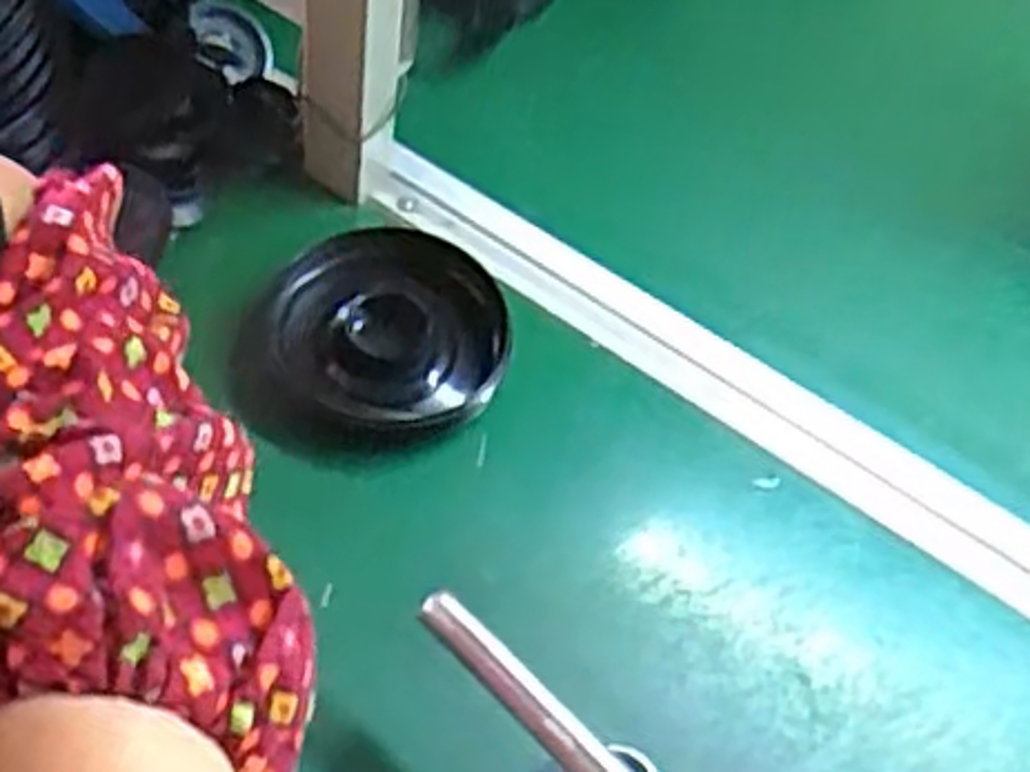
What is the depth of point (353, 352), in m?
0.654
